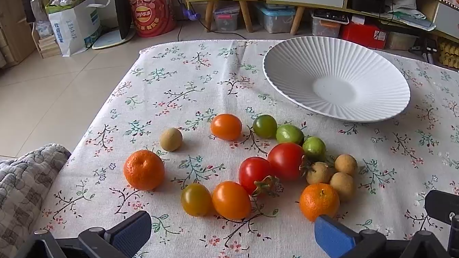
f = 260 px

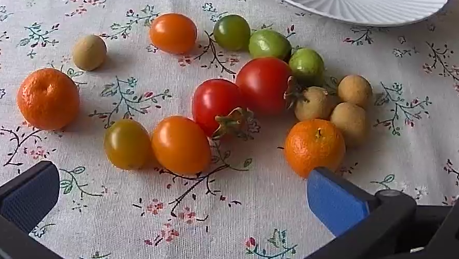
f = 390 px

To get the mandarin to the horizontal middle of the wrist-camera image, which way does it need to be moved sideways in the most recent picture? left
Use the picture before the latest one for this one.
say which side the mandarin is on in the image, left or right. right
